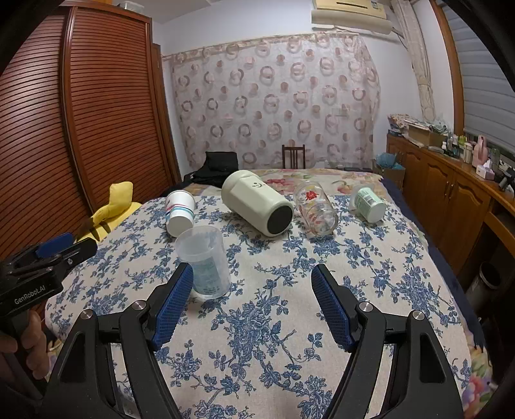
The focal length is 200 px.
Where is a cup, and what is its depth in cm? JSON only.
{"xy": [199, 246], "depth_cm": 22.6}
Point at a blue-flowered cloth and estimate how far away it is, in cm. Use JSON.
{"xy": [256, 351], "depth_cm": 17.1}
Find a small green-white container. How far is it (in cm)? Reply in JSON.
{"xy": [365, 201], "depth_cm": 33.4}
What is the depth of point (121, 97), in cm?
81.5
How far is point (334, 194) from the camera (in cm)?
105.3
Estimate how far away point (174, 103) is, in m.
1.977
